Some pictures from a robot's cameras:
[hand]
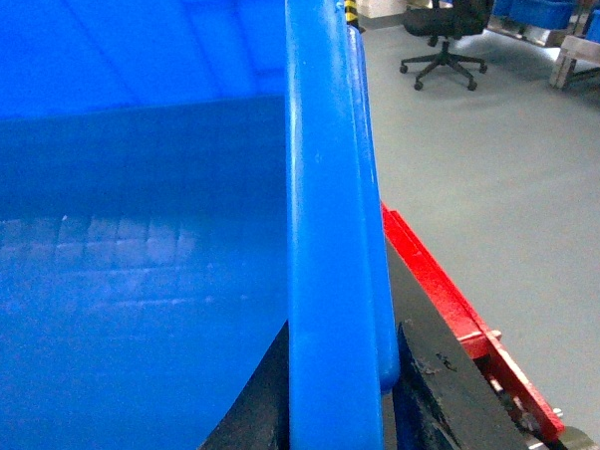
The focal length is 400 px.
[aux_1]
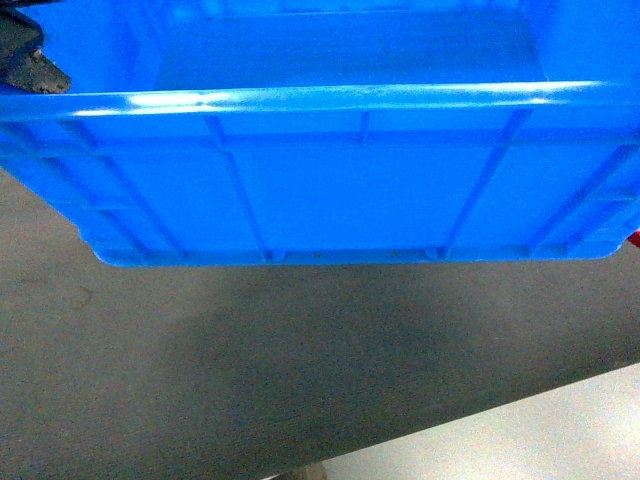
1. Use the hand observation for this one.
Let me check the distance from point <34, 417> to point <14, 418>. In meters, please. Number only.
0.012
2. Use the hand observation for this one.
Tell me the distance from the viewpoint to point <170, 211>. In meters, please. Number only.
0.265
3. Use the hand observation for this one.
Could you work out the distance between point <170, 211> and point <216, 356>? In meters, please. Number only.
0.102
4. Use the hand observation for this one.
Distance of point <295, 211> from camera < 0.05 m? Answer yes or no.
no
